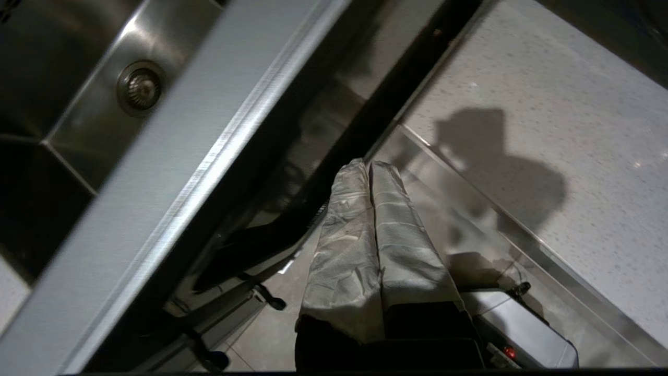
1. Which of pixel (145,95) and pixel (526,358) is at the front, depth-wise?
pixel (145,95)
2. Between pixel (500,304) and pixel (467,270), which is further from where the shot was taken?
pixel (467,270)
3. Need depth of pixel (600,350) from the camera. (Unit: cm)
105.6
